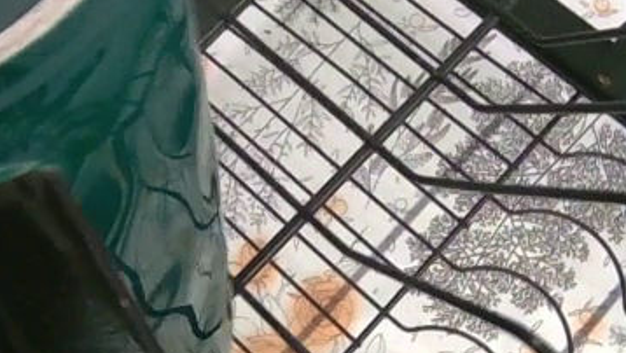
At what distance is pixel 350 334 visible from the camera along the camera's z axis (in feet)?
1.170

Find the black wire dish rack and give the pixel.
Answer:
(607, 55)

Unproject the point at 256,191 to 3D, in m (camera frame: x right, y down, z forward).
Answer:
(-0.029, 0.007, 0.376)

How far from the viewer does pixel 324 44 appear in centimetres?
39.2

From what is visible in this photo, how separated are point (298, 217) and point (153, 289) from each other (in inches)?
10.31

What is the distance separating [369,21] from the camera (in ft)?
1.277

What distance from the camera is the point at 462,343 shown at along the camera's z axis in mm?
354

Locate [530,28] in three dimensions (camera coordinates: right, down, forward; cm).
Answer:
(9.7, -6.7, 34.4)

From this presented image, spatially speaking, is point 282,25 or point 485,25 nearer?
point 485,25

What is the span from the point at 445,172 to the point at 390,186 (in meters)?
0.027

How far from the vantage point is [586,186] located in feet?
1.208

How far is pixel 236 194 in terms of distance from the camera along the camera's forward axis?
0.376 meters

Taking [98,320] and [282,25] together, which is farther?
[282,25]

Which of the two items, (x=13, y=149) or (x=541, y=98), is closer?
(x=13, y=149)

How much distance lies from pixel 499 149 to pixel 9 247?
0.332 m

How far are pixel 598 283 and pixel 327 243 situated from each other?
12.6cm

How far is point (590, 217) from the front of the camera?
365 mm

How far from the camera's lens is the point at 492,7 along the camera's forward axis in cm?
34.6
